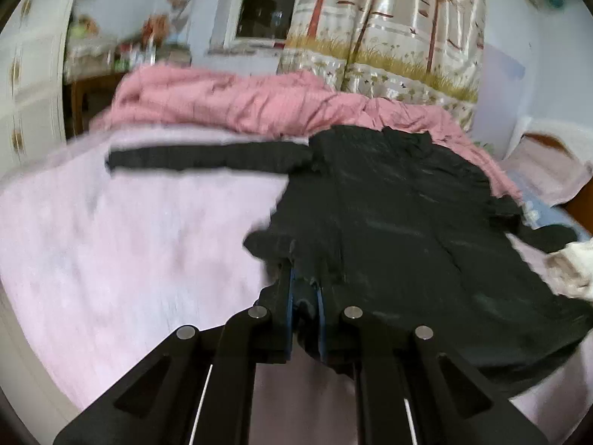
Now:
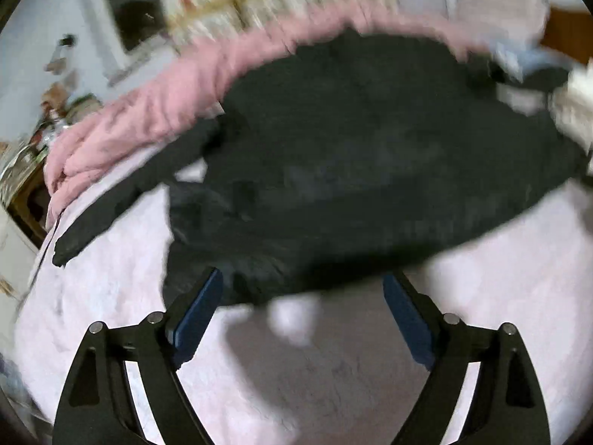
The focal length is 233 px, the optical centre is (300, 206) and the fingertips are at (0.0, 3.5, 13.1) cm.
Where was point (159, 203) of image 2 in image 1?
[244, 185]
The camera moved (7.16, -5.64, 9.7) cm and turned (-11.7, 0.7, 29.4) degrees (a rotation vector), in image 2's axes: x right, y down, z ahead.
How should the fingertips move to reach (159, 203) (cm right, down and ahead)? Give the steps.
In image 1: (244, 185)
Lens distortion: too large to triangulate
Depth by eye ≈ 29.3 cm
Right of the camera ≈ -20.4 cm
Down from the camera ≈ -0.6 cm
From the fingertips = (right, down, depth) − fingertips = (-20.4, -0.6, 29.3) − (0.0, 3.5, 13.1) = (-20.4, -4.1, 16.2) cm
Between the fingers? no
